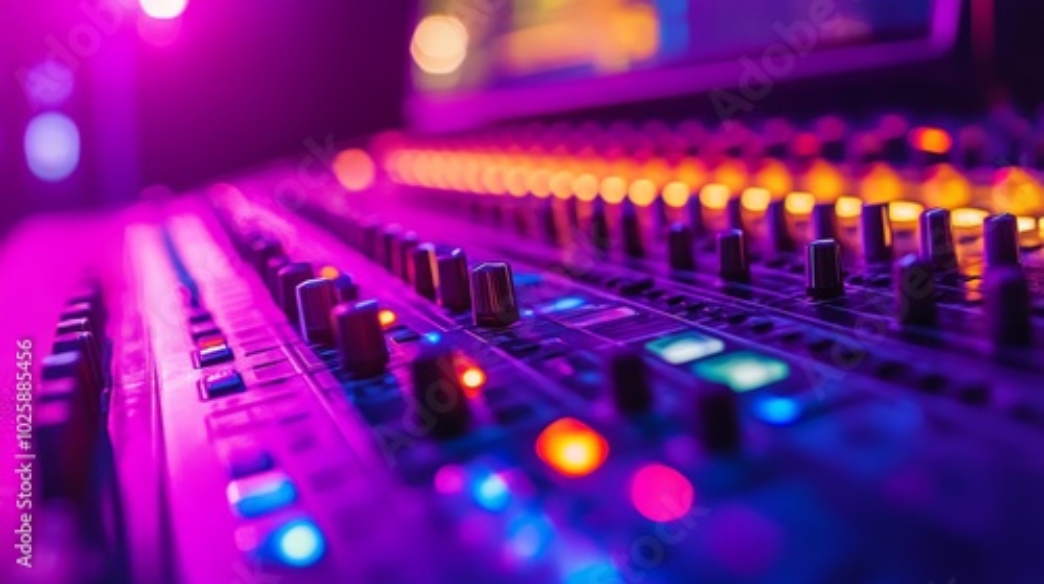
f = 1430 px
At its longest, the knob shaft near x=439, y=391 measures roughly 1.8 cm.
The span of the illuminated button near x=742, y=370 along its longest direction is 1.9 cm.
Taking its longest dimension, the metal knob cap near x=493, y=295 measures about 1.5 cm.
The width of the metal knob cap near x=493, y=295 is 1.0 cm.
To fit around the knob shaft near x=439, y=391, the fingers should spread 0.9 cm.
